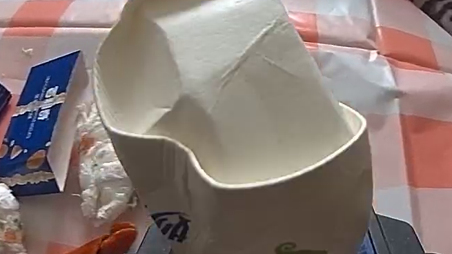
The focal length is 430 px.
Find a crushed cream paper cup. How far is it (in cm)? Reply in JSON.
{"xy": [241, 156], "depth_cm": 6.6}
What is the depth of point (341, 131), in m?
0.071
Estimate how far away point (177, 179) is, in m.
0.065
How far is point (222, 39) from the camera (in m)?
0.077
